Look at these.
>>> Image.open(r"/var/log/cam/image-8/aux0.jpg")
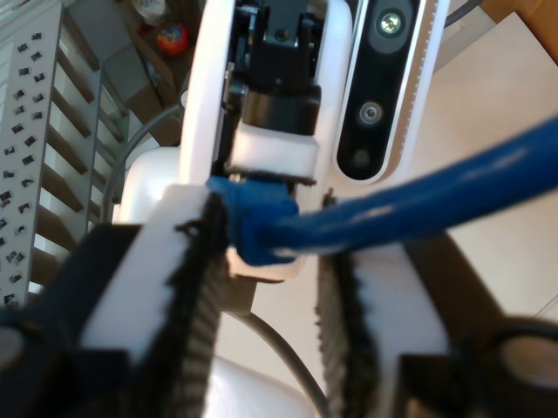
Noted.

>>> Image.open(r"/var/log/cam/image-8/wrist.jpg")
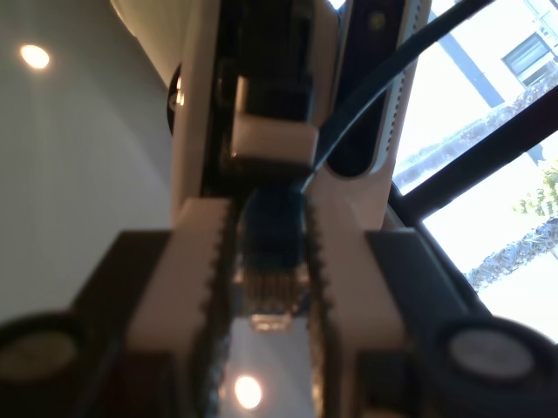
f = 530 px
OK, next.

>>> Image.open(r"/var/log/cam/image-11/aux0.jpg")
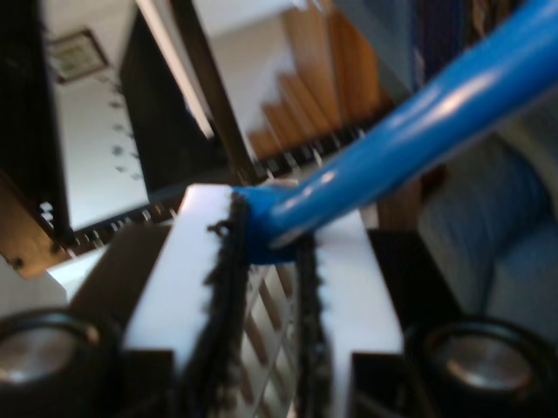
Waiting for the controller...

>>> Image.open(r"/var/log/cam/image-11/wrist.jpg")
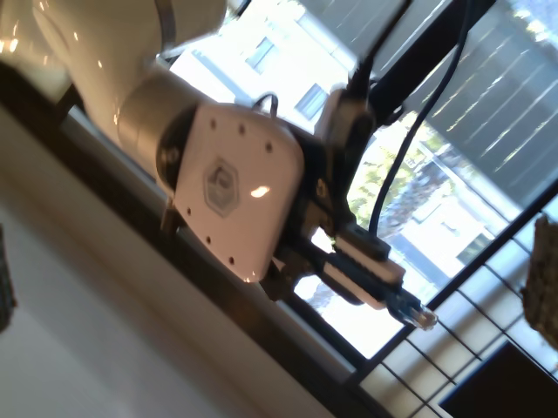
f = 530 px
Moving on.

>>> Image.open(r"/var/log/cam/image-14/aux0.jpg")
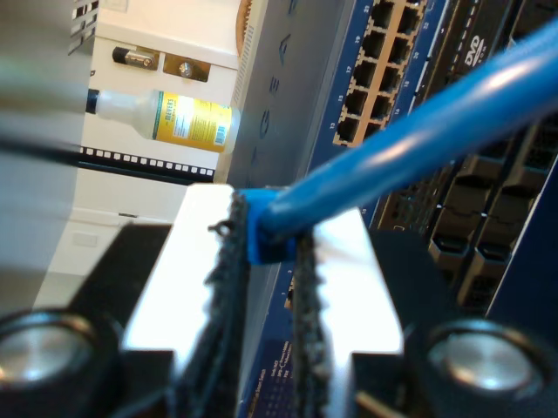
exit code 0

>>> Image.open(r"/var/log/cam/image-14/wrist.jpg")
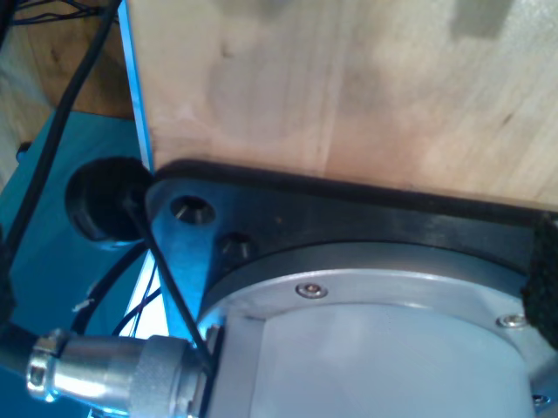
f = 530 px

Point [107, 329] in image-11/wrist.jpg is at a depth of 244 cm.
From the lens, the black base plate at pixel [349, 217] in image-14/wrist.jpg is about 13 cm away.
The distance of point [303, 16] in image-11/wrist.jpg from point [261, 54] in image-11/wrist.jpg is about 31 cm.
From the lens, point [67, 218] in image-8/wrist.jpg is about 228 cm away.
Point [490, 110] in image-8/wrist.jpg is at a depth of 347 cm.
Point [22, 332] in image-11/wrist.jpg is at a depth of 225 cm.
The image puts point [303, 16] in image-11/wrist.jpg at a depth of 290 cm.
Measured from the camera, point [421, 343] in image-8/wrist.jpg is 7 cm away.
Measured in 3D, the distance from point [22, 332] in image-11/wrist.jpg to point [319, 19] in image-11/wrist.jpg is 212 cm.
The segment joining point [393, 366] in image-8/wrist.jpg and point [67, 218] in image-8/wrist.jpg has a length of 238 cm.
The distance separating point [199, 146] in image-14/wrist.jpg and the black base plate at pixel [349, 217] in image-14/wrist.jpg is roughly 4 cm.
